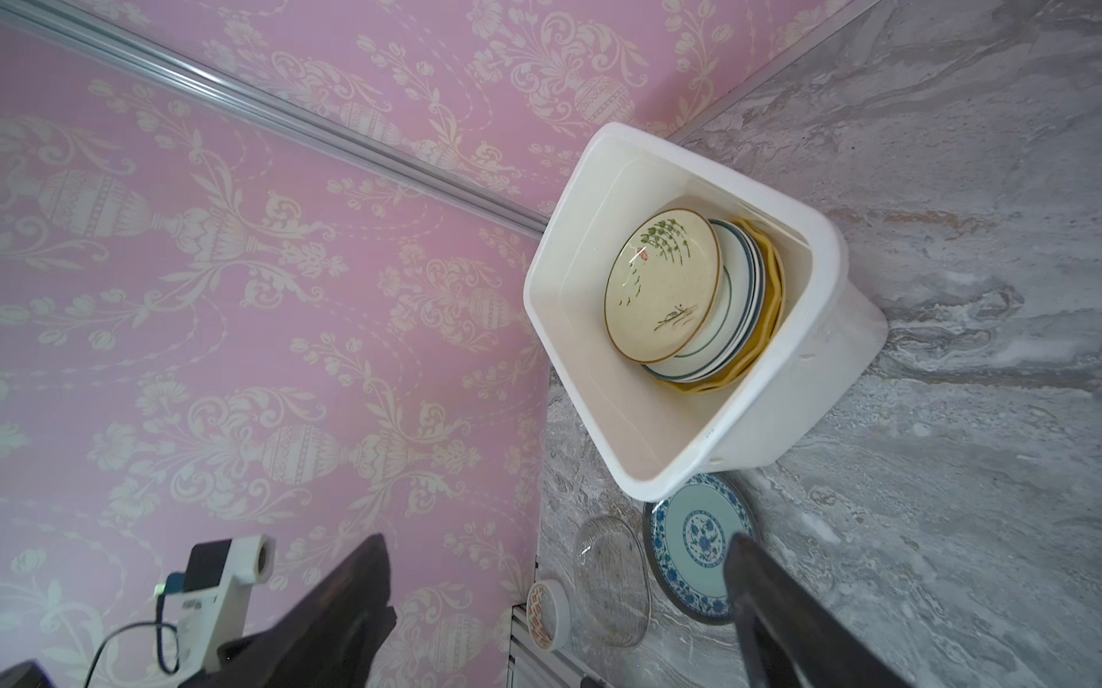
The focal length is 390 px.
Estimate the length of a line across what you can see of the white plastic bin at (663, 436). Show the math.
True size ≈ 26.8 cm
Opposite edges: (554, 365), (827, 219)
Size in the image = √((827 - 554)² + (365 - 219)²) = 310 px
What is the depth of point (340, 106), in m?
0.617
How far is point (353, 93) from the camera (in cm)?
59.2
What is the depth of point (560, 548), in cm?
63.9
